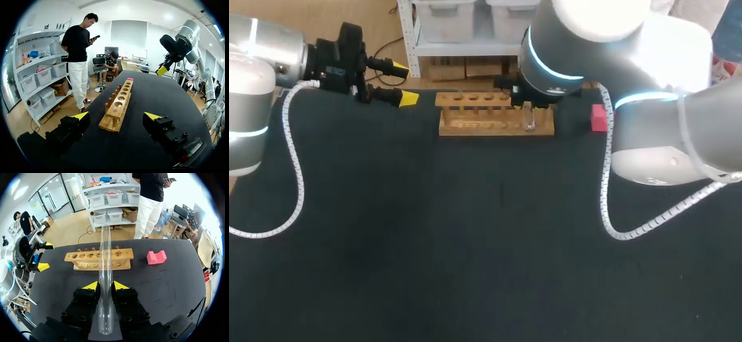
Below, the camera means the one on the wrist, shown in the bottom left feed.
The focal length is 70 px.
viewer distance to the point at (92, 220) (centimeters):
145.5
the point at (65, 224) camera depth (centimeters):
224.4
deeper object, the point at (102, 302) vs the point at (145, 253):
point at (145, 253)
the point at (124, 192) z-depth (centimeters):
102.6
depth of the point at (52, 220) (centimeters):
279.7
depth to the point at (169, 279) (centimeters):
22.0
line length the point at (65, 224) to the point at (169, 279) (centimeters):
295.4
